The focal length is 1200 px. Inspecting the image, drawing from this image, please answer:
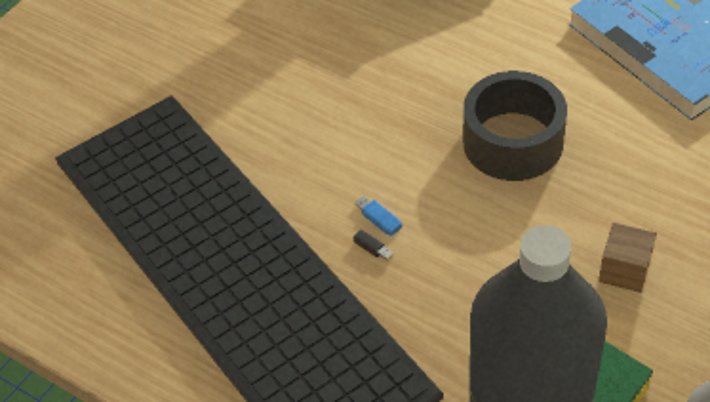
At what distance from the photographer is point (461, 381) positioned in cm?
100.4

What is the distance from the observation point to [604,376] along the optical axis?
0.96 metres

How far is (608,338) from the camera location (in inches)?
40.16

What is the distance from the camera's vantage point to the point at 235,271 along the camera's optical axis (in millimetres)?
1071

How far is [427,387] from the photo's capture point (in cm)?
98.7

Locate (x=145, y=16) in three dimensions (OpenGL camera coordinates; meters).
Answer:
(-0.222, 0.195, -1.311)

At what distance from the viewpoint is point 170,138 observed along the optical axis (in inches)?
46.29

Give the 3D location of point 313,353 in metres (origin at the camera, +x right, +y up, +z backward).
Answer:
(-0.035, -0.128, -1.013)

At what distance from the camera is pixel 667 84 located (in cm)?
117.5

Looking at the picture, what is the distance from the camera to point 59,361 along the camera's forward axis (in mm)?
1045
